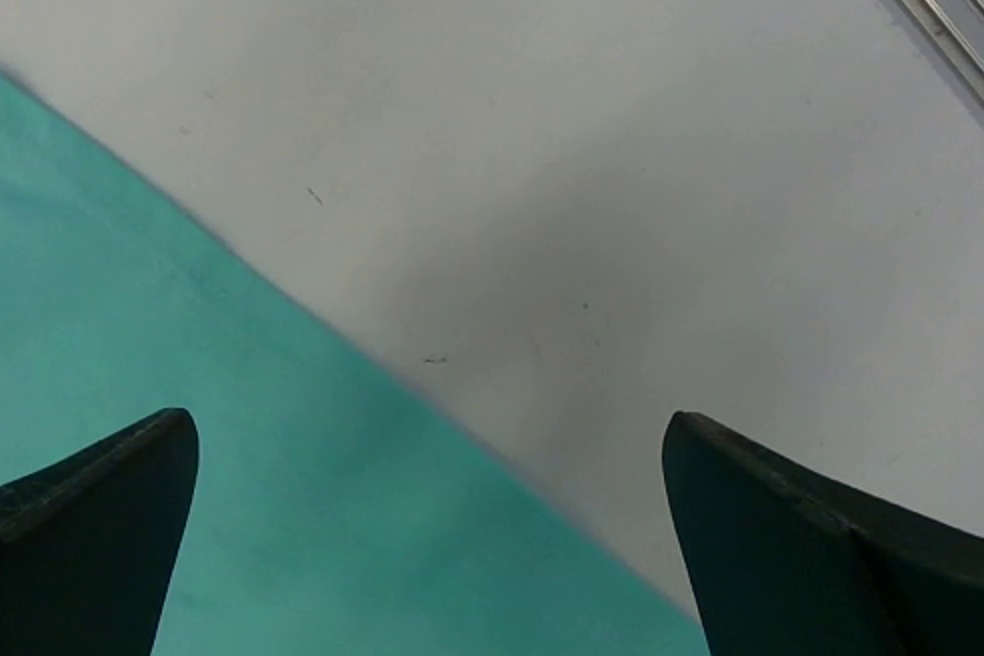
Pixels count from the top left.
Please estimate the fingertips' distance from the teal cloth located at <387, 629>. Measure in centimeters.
10.7
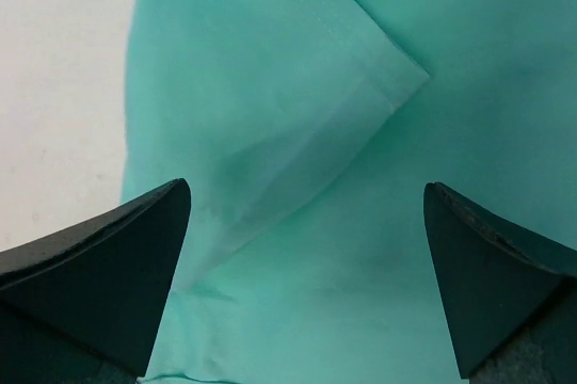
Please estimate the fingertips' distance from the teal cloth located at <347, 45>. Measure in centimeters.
6.3
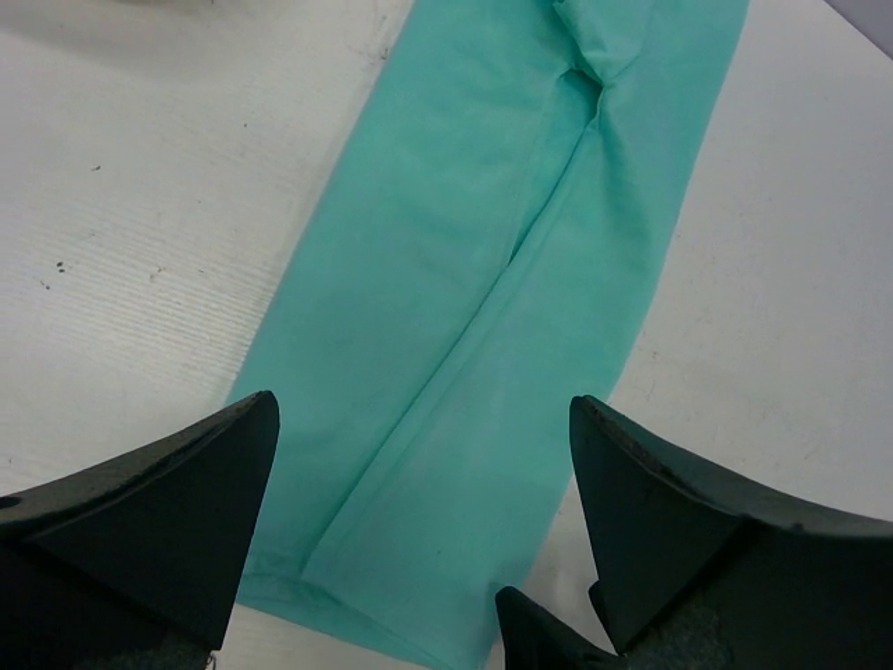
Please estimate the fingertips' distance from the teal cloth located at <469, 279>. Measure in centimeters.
19.3
